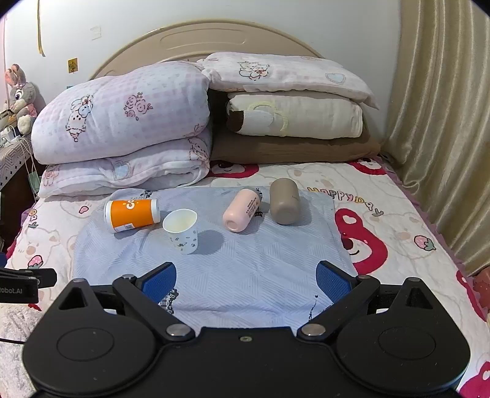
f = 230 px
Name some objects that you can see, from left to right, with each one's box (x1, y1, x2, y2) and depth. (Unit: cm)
white pillow: [31, 62, 209, 164]; 51.9 cm
folded white quilt: [38, 128, 211, 198]; 64.3 cm
light blue cloth: [74, 187, 357, 333]; 45.7 cm
beige headboard: [91, 20, 322, 80]; 82.5 cm
orange paper cup: [104, 199, 160, 232]; 49.4 cm
white paper cup: [162, 209, 198, 254]; 46.6 cm
white pillow: [197, 52, 379, 109]; 62.6 cm
brown pillow: [210, 122, 380, 164]; 75.6 cm
pink bottle: [223, 189, 261, 232]; 51.5 cm
white pillow: [227, 90, 363, 139]; 69.0 cm
brown cup: [270, 178, 300, 225]; 52.9 cm

